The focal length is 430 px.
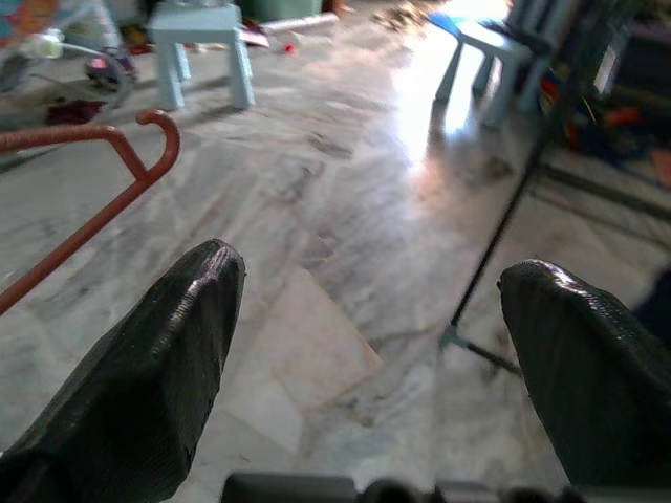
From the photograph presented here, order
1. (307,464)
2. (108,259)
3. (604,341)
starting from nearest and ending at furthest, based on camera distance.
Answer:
(604,341) < (307,464) < (108,259)

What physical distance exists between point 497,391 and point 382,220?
21.06 inches

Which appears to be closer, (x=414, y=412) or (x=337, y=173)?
(x=414, y=412)

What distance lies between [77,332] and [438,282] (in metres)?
0.822

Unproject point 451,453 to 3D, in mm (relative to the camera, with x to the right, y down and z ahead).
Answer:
(216, 380, 785)

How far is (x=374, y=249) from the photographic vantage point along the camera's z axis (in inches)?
44.11

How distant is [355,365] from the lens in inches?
34.96

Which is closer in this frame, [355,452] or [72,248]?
[72,248]

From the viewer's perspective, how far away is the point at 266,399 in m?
0.827

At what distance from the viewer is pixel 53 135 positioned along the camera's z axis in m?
0.197

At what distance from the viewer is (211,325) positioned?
0.082 meters

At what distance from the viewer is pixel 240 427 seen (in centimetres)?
79.2

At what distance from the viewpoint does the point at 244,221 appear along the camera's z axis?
115.4 cm

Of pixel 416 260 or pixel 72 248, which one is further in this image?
pixel 416 260

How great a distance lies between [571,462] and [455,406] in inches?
33.02

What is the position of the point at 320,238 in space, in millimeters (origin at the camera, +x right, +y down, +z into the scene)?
(-38, -24, 1132)

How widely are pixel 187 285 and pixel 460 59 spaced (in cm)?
178.9

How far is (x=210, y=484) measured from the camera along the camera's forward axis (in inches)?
28.50

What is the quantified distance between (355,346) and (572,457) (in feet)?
2.819

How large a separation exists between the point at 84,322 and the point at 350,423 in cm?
60.1

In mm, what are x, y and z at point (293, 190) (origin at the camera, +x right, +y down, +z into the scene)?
(-122, -170, 1261)

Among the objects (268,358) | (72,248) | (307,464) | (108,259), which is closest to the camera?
(72,248)

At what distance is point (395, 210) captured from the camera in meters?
1.238
